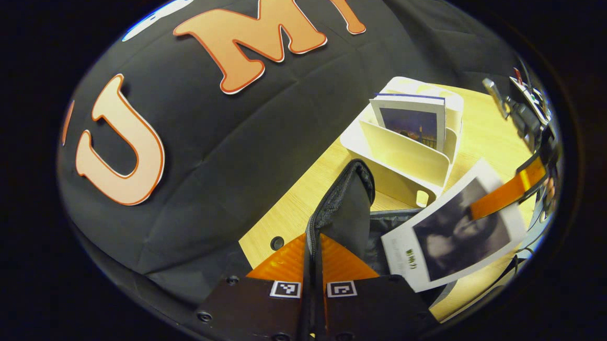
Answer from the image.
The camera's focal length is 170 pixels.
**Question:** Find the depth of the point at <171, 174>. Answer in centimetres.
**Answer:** 30.5 centimeters.

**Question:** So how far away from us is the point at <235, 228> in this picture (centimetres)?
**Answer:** The camera is 52.6 centimeters from the point at <235, 228>.

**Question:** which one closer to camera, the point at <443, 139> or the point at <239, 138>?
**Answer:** The point at <443, 139> is in front.

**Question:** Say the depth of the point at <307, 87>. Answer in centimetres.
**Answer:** Roughly 44.0 centimeters from the viewpoint.

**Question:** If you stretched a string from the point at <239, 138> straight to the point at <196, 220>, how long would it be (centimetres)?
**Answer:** They're about 30.4 centimeters apart.

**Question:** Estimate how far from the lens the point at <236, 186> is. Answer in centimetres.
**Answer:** The camera is 45.0 centimeters from the point at <236, 186>.

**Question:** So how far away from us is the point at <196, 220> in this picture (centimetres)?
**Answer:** 40.3 centimeters from the camera.

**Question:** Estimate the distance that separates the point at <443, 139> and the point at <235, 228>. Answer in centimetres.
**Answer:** Around 67.8 centimeters.

